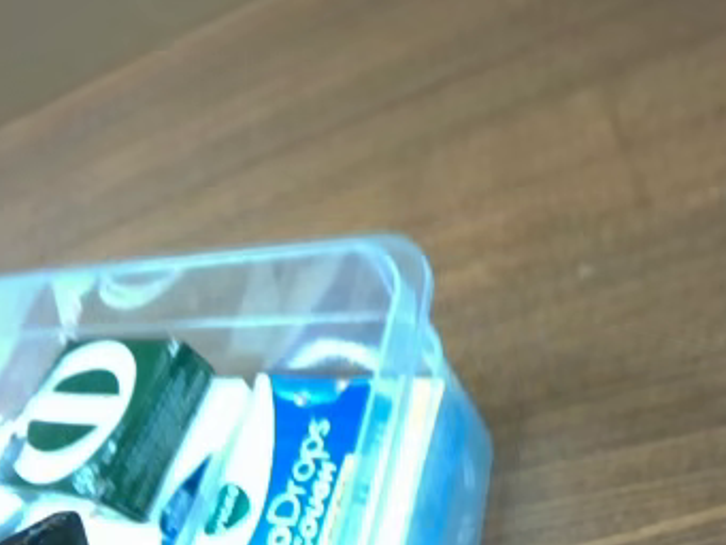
(1) What's the depth of the point at 399,254 in this frame?
Options: 1544 mm | 382 mm | 190 mm | 768 mm
Solution: 190 mm
(2) What's the depth of the point at 1,360 in this frame?
Options: 330 mm | 711 mm
Solution: 330 mm
(3) What's the depth of the blue box at 288,501 in this frame?
Options: 651 mm | 389 mm | 232 mm | 138 mm
Solution: 232 mm
(4) What's the depth of the point at 458,22 in this frame?
Options: 201 mm | 958 mm | 439 mm
Solution: 439 mm
(5) What's the depth of the point at 669,529 in this frame?
Options: 99 mm | 23 mm | 204 mm | 48 mm
Solution: 204 mm
(6) What's the depth of the point at 569,350 in this frame?
Options: 556 mm | 177 mm | 259 mm | 380 mm
Solution: 259 mm
